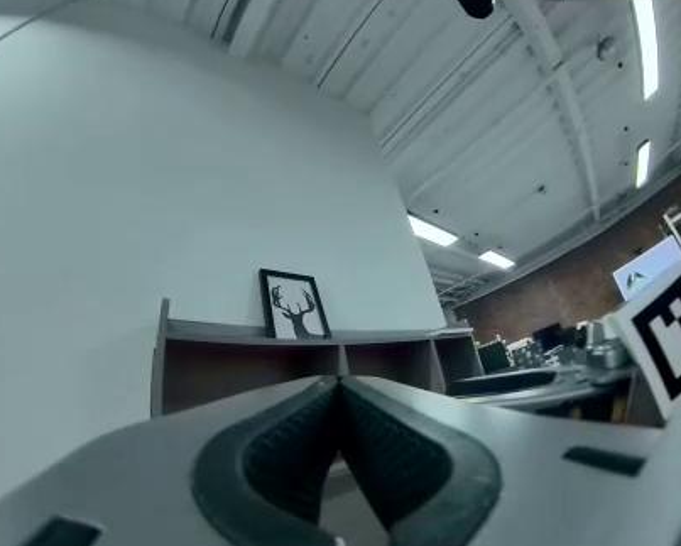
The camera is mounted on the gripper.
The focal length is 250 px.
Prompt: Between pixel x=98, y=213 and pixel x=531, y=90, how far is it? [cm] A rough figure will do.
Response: 278

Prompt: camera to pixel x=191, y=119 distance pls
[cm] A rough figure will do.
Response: 68

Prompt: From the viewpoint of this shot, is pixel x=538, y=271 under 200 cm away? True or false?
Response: False.

